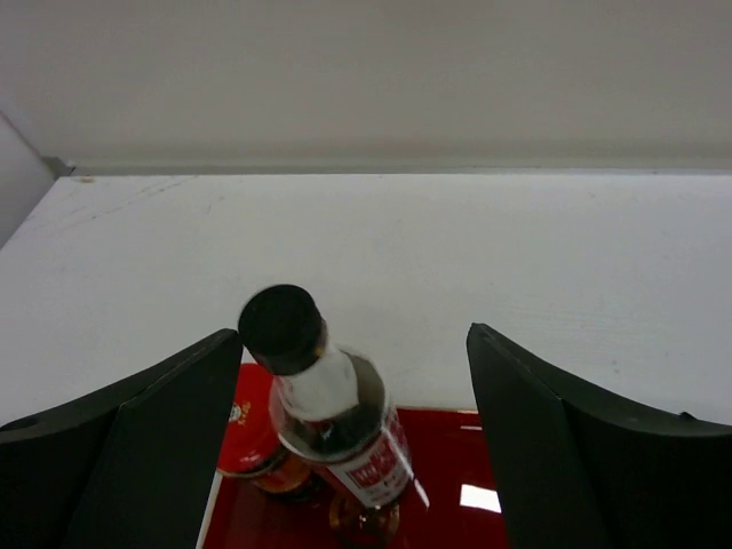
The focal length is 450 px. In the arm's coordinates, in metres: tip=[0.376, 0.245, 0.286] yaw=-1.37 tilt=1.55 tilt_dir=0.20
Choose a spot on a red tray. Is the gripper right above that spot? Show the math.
Red tray: pixel (448, 509)
Where the gripper would land: (423, 509)
Error right in the picture ~ 0.019 m
Error up in the picture ~ 0.000 m
Picture right, in the arm's axes = (cos(yaw), sin(yaw)) = (cos(-1.37), sin(-1.37)) = (0.199, -0.980)
Picture up, in the arm's axes = (-sin(yaw), cos(yaw)) = (0.980, 0.199)
Move = error right * picture right + error up * picture up = 0.019 * (0.199, -0.980) + 0.000 * (0.980, 0.199) = (0.004, -0.019) m
Target = tip + move = (0.376, 0.245) + (0.004, -0.019) = (0.380, 0.226) m
Distance to move = sqrt(0.004**2 + (-0.019)**2) = 0.019 m
Lined up (within 0.02 m)? 0.019 < 0.02, so yes
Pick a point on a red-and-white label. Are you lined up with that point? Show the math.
Red-and-white label: pixel (378, 475)
Where the gripper would land: (423, 509)
Error right in the picture ~ -0.018 m
Error up in the picture ~ -0.002 m
Picture right, in the arm's axes = (cos(yaw), sin(yaw)) = (cos(-1.37), sin(-1.37)) = (0.199, -0.980)
Picture up, in the arm's axes = (-sin(yaw), cos(yaw)) = (0.980, 0.199)
Move = error right * picture right + error up * picture up = -0.018 * (0.199, -0.980) + (-0.002) * (0.980, 0.199) = (-0.006, 0.017) m
Target = tip + move = (0.376, 0.245) + (-0.006, 0.017) = (0.370, 0.262) m
Distance to move = sqrt((-0.006)**2 + 0.017**2) = 0.018 m
Lined up (within 0.02 m)? 0.018 < 0.02, so yes
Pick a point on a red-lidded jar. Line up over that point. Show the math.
Red-lidded jar: pixel (253, 454)
Where the gripper would land: (423, 509)
Error right in the picture ~ -0.085 m
Error up in the picture ~ 0.005 m
Picture right, in the arm's axes = (cos(yaw), sin(yaw)) = (cos(-1.37), sin(-1.37)) = (0.199, -0.980)
Picture up, in the arm's axes = (-sin(yaw), cos(yaw)) = (0.980, 0.199)
Move = error right * picture right + error up * picture up = -0.085 * (0.199, -0.980) + 0.005 * (0.980, 0.199) = (-0.012, 0.084) m
Target = tip + move = (0.376, 0.245) + (-0.012, 0.084) = (0.364, 0.329) m
Distance to move = sqrt((-0.012)**2 + 0.084**2) = 0.085 m
Lined up to begin with (within 0.02 m)? 0.085 >= 0.02, so no
